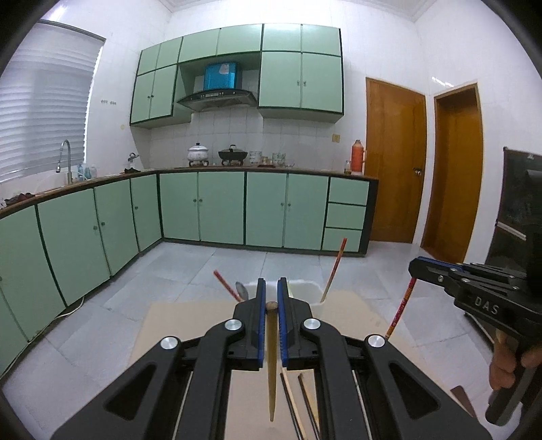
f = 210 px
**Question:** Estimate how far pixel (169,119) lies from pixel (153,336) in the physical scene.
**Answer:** Looks like 2.329 m.

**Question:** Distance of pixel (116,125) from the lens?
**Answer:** I'd estimate 1.596 m.

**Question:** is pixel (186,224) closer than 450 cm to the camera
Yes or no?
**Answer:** yes

